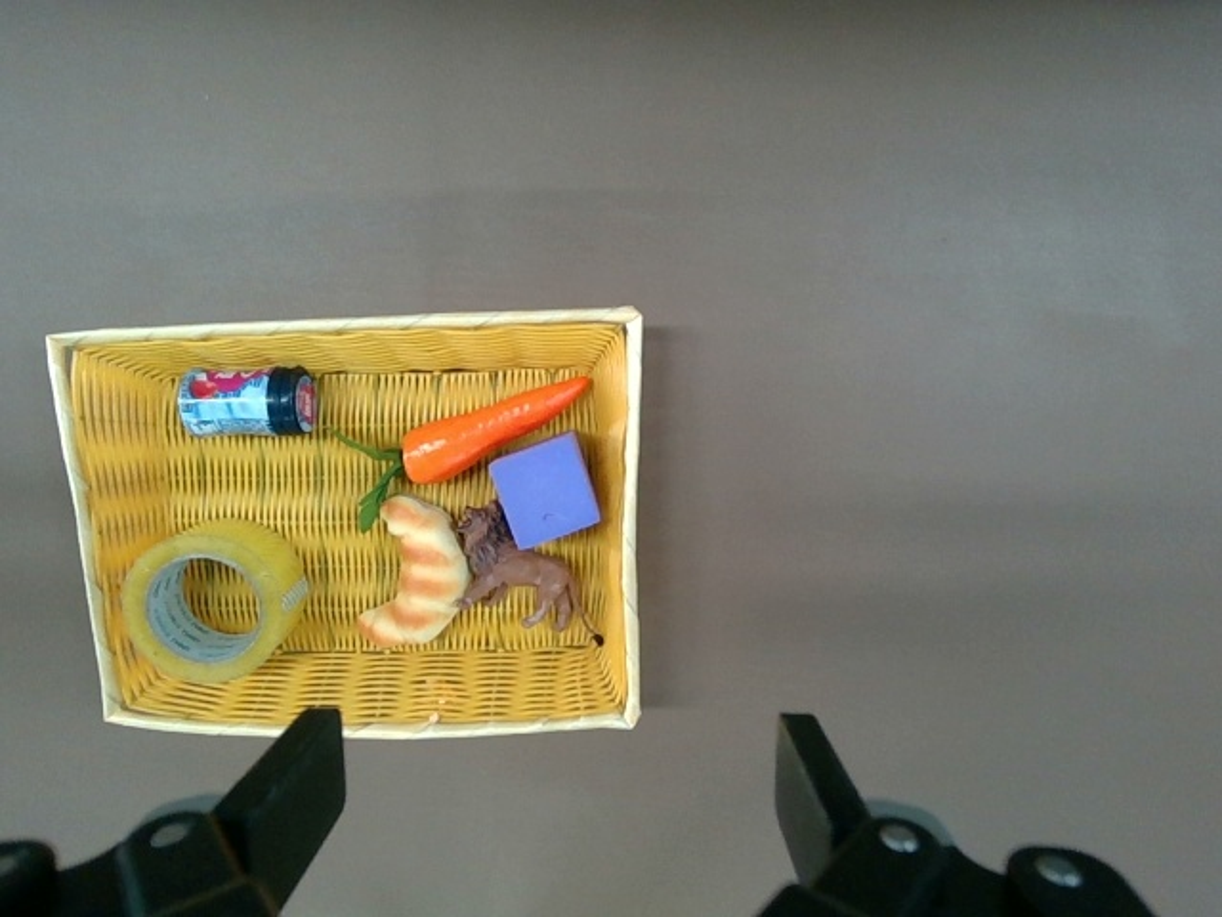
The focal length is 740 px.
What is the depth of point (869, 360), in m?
0.544
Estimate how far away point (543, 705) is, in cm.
53.2
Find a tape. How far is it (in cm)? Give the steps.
Location: (180, 644)
Endpoints: (185, 534), (248, 670)
Size in the image = √((248 − 185)² + (670 − 534)²) = 150 px
Actual size ≈ 10.8 cm
Distance = focal length × actual size ÷ size in the image = 740 × 10.8 ÷ 150 = 53.3 cm
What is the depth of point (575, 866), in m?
0.600
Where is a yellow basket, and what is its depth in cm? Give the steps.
Location: (493, 677)
Endpoints: (78, 539), (635, 518)
Size in the image = √((635 − 78)² + (539 − 518)²) = 557 px
Actual size ≈ 38.0 cm
Distance = focal length × actual size ÷ size in the image = 740 × 38.0 ÷ 557 = 50.5 cm
